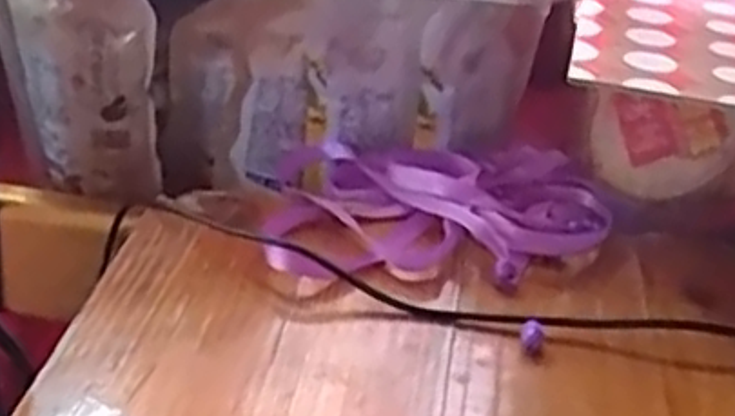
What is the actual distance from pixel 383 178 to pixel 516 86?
108 mm

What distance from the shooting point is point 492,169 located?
53.0 cm

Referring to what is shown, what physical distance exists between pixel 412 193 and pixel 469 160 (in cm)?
5.2

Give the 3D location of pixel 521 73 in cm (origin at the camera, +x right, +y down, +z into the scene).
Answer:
(8.1, -7.1, 55.9)

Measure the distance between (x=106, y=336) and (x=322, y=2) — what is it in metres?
0.214

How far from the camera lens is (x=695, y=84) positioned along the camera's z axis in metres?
0.373

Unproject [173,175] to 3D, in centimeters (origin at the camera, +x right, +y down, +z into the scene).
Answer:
(-10.7, -1.8, 59.5)

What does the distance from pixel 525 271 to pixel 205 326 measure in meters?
0.138

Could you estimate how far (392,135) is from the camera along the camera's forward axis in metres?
0.551

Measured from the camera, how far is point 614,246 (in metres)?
0.489

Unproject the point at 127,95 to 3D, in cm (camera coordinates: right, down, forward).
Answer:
(-12.3, -5.8, 55.4)

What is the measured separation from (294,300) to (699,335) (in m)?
0.159

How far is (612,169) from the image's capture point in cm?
53.2

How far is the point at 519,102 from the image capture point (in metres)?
0.571

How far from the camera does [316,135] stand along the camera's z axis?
1.822 ft

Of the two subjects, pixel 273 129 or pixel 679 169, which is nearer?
pixel 679 169

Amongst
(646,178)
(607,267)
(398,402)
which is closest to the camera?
(398,402)

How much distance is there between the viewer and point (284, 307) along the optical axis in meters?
0.427

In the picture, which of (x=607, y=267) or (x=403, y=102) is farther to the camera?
(x=403, y=102)

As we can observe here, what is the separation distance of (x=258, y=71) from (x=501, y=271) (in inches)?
7.01

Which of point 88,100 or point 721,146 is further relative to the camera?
point 88,100

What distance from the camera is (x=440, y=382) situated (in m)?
0.383

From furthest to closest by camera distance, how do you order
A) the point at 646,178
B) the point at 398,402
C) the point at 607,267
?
the point at 646,178 → the point at 607,267 → the point at 398,402
